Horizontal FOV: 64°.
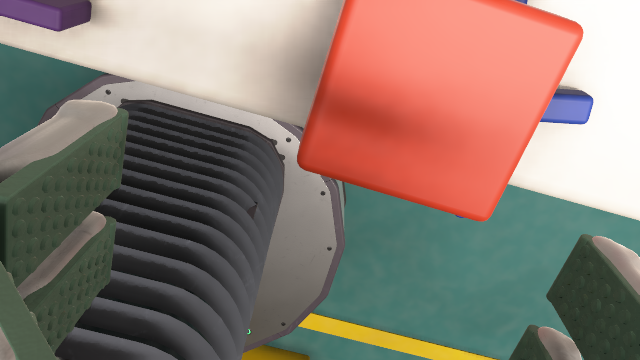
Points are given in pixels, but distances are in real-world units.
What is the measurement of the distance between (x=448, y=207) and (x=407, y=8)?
3.38 inches

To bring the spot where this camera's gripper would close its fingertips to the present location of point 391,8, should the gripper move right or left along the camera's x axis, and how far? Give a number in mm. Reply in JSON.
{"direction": "right", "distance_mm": 23}

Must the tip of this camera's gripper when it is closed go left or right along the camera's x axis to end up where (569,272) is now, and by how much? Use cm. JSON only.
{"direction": "right", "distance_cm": 5.8}

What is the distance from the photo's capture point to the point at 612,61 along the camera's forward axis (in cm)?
23.8

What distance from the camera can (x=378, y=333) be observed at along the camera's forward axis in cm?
132.8

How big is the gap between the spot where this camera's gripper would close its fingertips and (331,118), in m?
0.087

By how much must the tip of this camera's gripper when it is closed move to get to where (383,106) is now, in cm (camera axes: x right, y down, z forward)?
(2.2, -4.9, 7.2)

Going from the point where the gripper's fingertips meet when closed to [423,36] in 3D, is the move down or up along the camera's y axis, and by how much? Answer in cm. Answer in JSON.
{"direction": "up", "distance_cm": 7.4}

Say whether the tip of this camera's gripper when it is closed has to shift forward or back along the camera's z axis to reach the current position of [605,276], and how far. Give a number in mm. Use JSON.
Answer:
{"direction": "back", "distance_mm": 19}

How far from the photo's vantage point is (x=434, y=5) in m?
0.189

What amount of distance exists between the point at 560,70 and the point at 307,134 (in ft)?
0.332

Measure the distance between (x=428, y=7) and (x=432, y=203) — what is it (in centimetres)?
8.2

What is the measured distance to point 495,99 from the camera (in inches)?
8.00

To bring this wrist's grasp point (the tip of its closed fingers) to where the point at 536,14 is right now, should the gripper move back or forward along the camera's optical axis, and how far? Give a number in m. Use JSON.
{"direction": "forward", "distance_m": 0.056}

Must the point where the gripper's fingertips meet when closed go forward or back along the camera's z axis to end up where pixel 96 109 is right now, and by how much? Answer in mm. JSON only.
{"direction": "back", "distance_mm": 23}

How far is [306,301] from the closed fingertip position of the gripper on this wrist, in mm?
870

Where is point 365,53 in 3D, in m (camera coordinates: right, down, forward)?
(0.017, -0.048, 0.198)

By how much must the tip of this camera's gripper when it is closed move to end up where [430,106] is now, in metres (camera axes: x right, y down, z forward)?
(0.040, -0.049, 0.071)

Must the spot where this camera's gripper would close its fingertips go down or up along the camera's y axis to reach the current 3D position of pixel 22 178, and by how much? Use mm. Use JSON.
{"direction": "up", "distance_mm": 20}

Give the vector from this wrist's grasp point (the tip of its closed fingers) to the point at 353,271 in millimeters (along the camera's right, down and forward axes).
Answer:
(78, 202, 1122)
